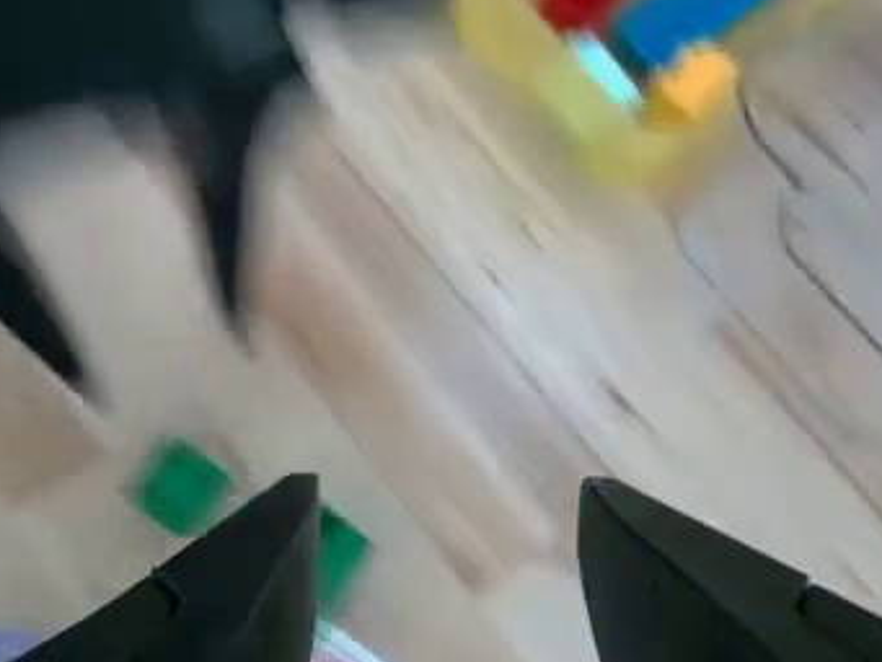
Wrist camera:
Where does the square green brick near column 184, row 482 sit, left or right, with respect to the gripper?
left
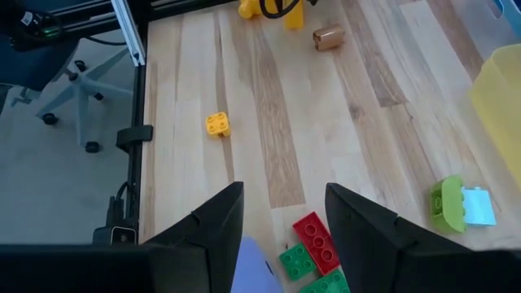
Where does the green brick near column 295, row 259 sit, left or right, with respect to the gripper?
right
